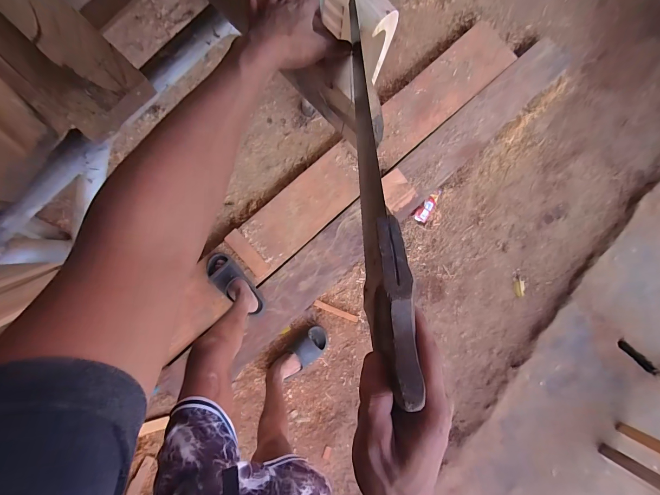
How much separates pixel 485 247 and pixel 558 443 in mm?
810

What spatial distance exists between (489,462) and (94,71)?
1.619m

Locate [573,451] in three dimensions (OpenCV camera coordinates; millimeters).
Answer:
(965, 810, 1217)

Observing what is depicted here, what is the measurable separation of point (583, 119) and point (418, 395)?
1760mm

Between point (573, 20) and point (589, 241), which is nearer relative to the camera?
point (589, 241)

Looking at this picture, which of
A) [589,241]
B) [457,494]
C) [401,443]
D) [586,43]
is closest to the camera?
[401,443]

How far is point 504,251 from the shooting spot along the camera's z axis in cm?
131.9

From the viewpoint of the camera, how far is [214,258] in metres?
1.156

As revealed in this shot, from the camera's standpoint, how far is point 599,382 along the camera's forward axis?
4.068 feet

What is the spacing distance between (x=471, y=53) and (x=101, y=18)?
1.379m

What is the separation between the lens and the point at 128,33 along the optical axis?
121.6 cm

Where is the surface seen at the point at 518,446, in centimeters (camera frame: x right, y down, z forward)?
(72.9, 76.9, 118.5)

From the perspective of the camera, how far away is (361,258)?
1270 mm

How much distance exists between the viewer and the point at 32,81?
1.485 feet

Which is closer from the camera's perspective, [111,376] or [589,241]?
[111,376]

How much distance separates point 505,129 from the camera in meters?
1.371

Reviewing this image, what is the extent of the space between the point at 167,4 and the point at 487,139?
143.6 cm

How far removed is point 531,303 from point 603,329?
0.266 m

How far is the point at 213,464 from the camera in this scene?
0.502 meters

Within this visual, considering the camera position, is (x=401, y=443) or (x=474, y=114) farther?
(x=474, y=114)

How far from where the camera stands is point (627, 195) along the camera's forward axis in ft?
4.324

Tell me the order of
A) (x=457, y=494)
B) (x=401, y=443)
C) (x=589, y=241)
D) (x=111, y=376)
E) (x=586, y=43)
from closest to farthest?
(x=111, y=376), (x=401, y=443), (x=457, y=494), (x=589, y=241), (x=586, y=43)

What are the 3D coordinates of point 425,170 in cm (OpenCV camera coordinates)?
(39.7, -32.0, 127.3)
